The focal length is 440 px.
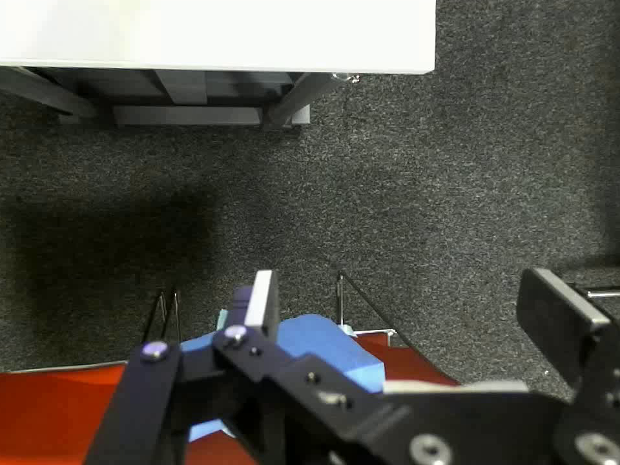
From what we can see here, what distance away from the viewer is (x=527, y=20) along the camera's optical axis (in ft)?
4.41

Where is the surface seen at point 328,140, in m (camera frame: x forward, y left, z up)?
(1.261, -0.053, 0.263)

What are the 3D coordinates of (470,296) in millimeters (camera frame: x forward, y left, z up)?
(1433, -520, -208)

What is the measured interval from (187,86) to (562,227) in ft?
4.17

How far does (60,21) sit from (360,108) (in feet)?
3.07

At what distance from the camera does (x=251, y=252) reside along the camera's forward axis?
1257mm

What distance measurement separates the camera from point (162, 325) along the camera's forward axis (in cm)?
123.3

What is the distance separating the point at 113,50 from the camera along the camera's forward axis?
1.452 ft

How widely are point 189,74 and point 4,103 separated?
25.38 inches

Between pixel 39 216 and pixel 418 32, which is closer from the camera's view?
pixel 418 32

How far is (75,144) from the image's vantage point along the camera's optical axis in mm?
1121

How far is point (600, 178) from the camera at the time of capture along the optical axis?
4.852ft

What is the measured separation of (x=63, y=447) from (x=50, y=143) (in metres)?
0.85

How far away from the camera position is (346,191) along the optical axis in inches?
50.91

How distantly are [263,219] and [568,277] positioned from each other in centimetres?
105.9

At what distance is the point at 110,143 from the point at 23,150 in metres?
0.20

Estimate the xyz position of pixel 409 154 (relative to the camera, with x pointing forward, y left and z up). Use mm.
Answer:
(1321, -298, 235)

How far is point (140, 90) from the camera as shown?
108.3cm

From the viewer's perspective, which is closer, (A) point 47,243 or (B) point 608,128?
(A) point 47,243

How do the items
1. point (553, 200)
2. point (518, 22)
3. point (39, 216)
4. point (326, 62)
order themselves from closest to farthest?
1. point (326, 62)
2. point (39, 216)
3. point (518, 22)
4. point (553, 200)

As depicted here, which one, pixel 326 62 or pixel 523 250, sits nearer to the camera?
pixel 326 62

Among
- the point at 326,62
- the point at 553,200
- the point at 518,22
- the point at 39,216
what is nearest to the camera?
the point at 326,62

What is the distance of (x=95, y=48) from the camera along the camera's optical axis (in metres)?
0.44
